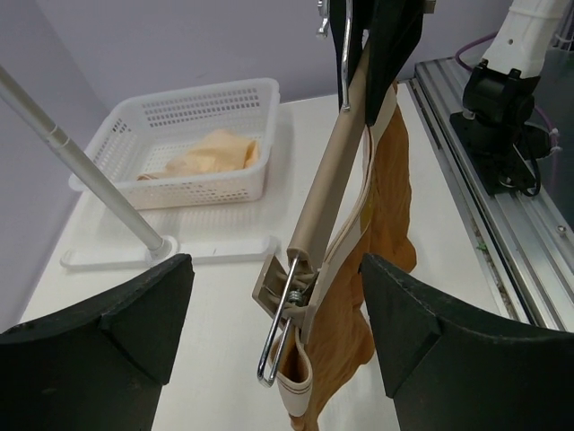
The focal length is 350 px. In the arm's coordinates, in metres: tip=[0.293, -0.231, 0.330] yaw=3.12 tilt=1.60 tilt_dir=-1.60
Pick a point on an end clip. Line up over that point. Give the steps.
End clip: at (291, 291)
Going straight down, the gripper lands at: (312, 340)
Offset right in the picture ≈ 0.003 m
Offset up in the picture ≈ -0.007 m, ignoring height (the point only appears above the landing spot because of the viewpoint)
Picture right, in the arm's axes = (cos(yaw), sin(yaw)) = (cos(3.12), sin(3.12)) = (-1.000, 0.022)
Picture up, in the arm's axes = (-sin(yaw), cos(yaw)) = (-0.022, -1.000)
Move = offset right × picture right + offset up × picture up = 0.003 × (-1.000, 0.022) + (-0.007) × (-0.022, -1.000) = (-0.003, 0.007) m
Goal = tip + move = (0.293, -0.231) + (-0.003, 0.007) = (0.290, -0.224) m
Distance to move = √((-0.003)² + 0.007²) = 0.008 m
Lined up to begin with (within 0.02 m)? 0.008 < 0.02, so yes
